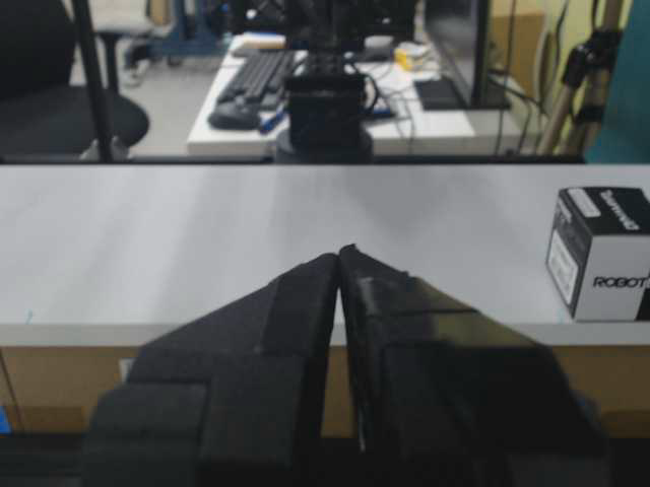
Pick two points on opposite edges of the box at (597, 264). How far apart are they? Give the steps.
Real span ~ 7.9 cm
Edges: (597, 187), (597, 321)
Span in the image = 321 - 187 = 134 px
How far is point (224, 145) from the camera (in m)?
1.103
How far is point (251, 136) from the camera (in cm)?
111.8
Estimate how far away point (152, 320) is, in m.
0.376
